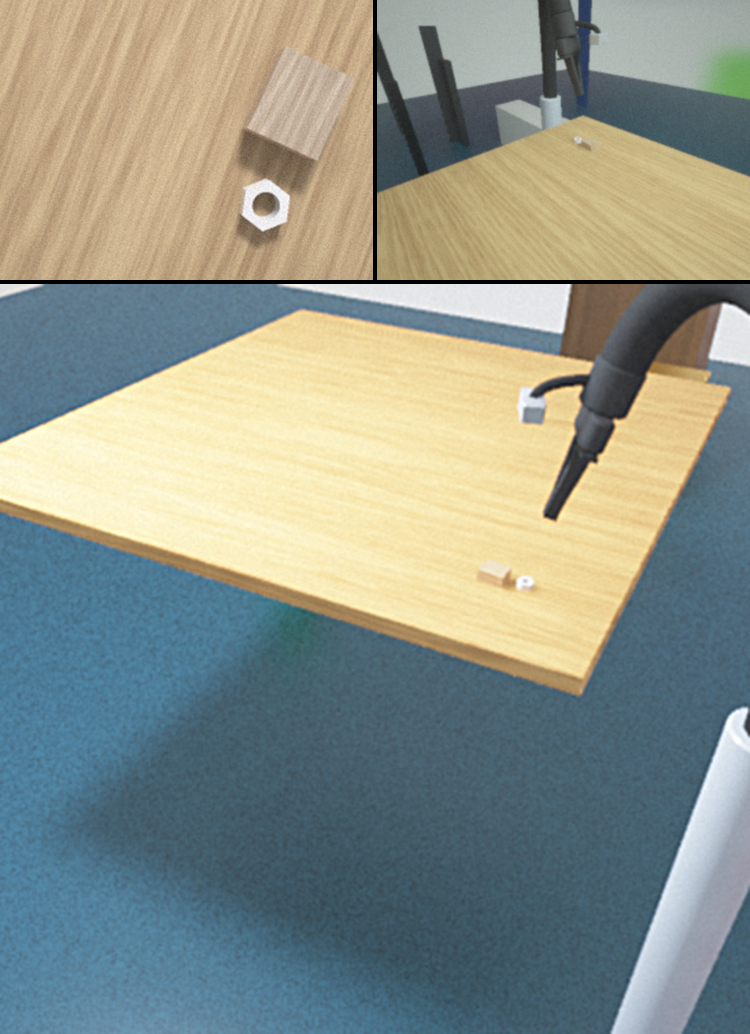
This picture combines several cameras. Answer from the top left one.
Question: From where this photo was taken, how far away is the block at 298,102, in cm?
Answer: 24.3cm

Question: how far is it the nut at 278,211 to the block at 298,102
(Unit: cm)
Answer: 4.8cm

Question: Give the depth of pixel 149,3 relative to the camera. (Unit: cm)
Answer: 25.9cm

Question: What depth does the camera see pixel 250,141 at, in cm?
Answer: 26.1cm

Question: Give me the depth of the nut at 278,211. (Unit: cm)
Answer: 25.3cm

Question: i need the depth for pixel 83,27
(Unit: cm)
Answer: 25.8cm

